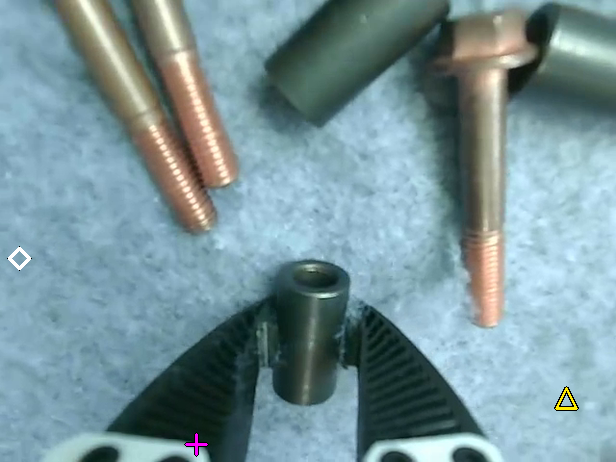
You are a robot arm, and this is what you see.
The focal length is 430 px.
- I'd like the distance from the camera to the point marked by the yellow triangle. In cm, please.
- 13.1 centimetres
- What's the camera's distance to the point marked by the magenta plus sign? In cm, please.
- 7.7 centimetres
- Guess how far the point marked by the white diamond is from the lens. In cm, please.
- 11.5 centimetres
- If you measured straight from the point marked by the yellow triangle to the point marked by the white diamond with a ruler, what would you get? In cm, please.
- 16.0 centimetres
